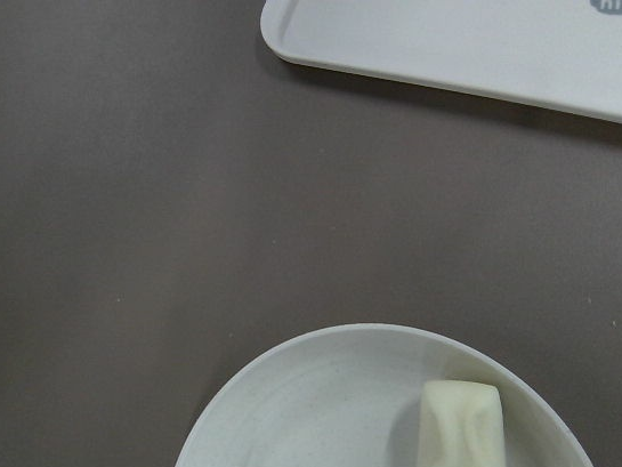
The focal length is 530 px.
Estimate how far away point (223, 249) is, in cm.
32.0
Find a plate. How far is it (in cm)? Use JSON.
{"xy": [297, 459], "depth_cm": 26.9}
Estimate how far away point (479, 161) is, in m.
0.293
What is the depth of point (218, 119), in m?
0.349
